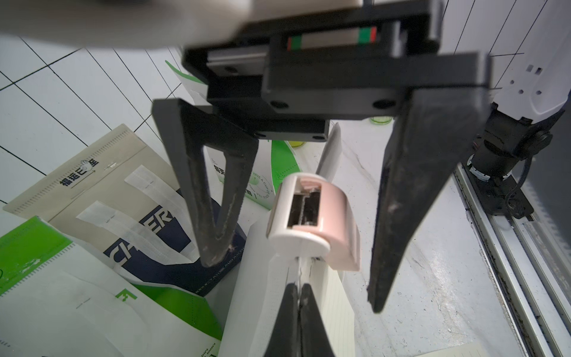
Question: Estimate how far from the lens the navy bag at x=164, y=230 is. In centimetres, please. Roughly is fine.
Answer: 27 cm

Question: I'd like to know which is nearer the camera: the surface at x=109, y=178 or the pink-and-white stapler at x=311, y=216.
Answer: the pink-and-white stapler at x=311, y=216

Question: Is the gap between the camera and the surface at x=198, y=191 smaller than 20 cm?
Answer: yes

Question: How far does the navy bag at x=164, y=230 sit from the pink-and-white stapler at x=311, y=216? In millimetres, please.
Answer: 268 mm

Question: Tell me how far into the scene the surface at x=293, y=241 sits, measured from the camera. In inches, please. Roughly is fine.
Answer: 3 in

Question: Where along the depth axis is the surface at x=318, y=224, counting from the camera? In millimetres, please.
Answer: 76 mm

